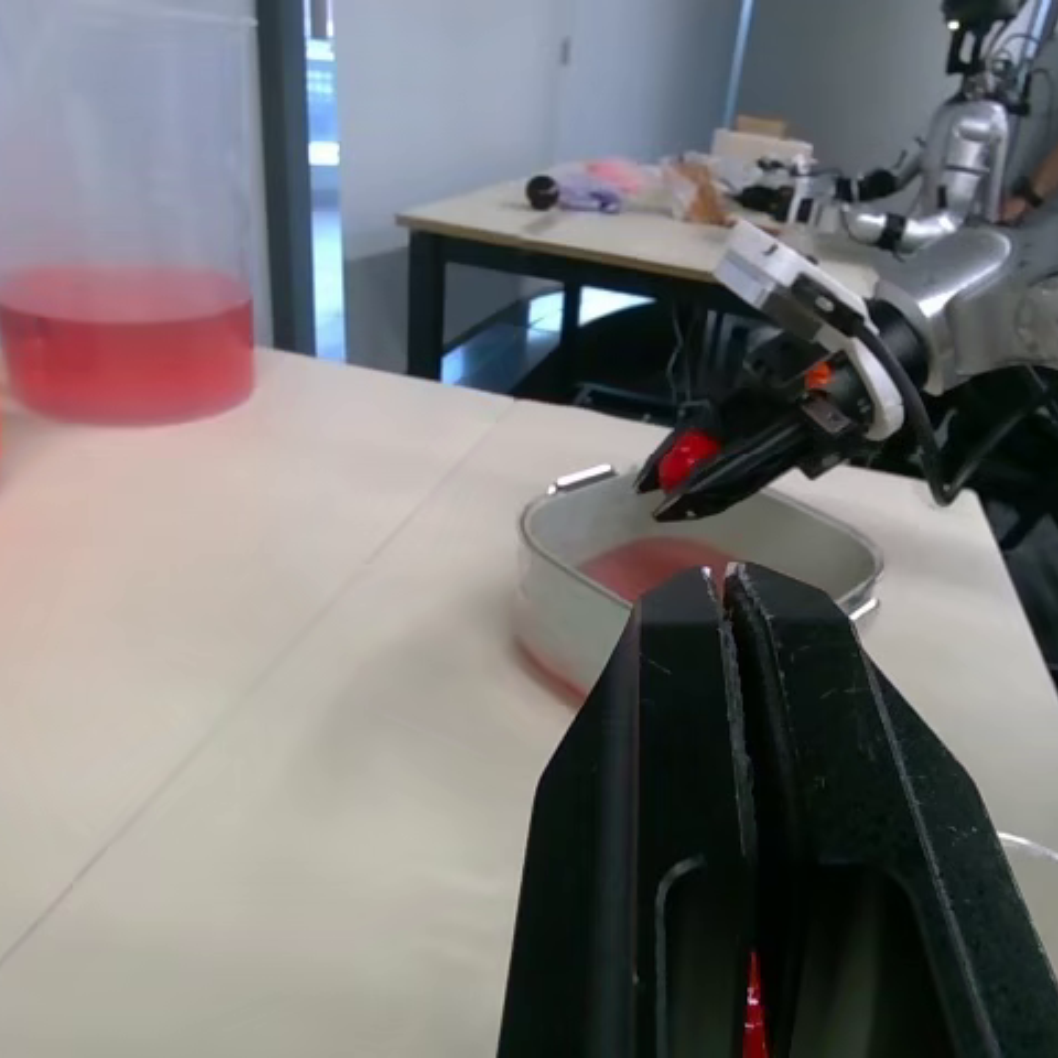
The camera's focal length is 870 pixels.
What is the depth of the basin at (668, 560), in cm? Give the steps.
Real size ≈ 14.8 cm
Edge pixels: (517, 599), (836, 519)
Apparent size = sqrt((836 - 517)^2 + (599 - 519)^2) = 329 px
Depth = focal length * real size / apparent size = 870 * 14.8 / 329 = 39.1 cm
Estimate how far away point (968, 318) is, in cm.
36.7
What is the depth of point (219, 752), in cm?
34.7
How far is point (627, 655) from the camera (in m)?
0.073
